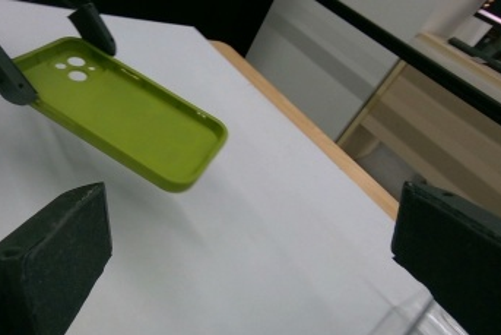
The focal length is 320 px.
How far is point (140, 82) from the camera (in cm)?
25.2
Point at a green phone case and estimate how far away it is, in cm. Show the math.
Pixel: (146, 128)
Edges: (24, 54), (206, 163)
Apparent size = √((206 − 24)² + (163 − 54)²) = 212 px
Actual size ≈ 15.3 cm
Distance from the camera = focal length × actual size / apparent size = 320 × 15.3 / 212 = 23.1 cm
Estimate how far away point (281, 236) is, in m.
0.309
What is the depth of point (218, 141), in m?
0.243
